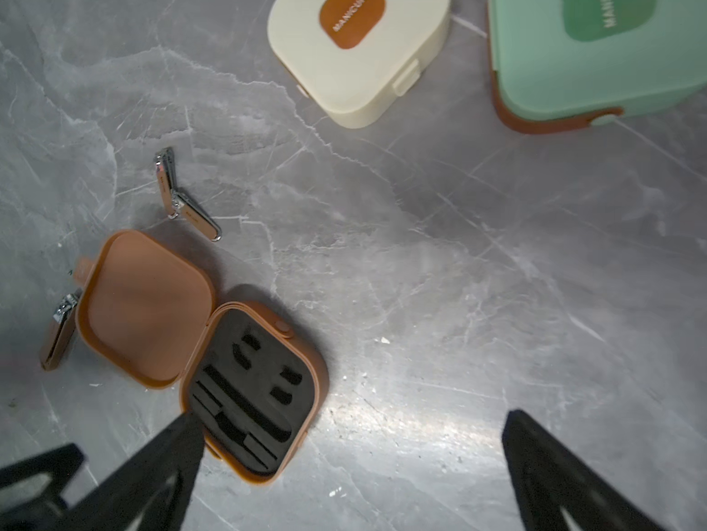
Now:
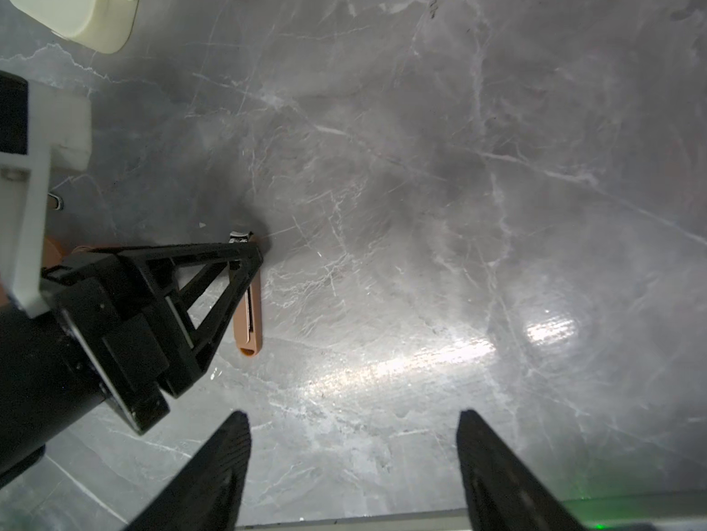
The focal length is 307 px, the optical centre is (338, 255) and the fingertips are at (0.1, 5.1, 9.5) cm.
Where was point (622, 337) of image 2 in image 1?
out of view
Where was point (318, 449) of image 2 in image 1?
out of view
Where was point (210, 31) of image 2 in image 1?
[476, 164]
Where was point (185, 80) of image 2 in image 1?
[424, 195]
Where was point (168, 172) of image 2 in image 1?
[364, 270]
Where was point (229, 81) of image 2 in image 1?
[479, 221]
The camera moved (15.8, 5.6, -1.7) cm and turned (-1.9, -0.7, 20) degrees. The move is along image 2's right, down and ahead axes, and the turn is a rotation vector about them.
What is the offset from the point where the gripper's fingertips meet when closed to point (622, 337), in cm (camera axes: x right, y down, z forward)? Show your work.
Match in image 1: out of view, so can't triangulate
Depth ≈ 16.1 cm
Right of the camera ≈ 14.9 cm
Down from the camera ≈ 4.0 cm
Offset = (right, down, depth) − fingertips = (14.9, 4.0, 16.1) − (0.1, 5.1, 9.5) = (14.8, -1.1, 6.6) cm
Between the fingers? no
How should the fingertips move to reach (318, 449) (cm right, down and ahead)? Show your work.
Match in image 1: out of view, so can't triangulate
Depth ≈ 22.9 cm
Right of the camera ≈ -1.5 cm
Down from the camera ≈ 13.6 cm
Offset = (right, down, depth) − fingertips = (-1.5, 13.6, 22.9) − (0.1, 5.1, 9.5) = (-1.6, 8.5, 13.4) cm
Between the fingers? no
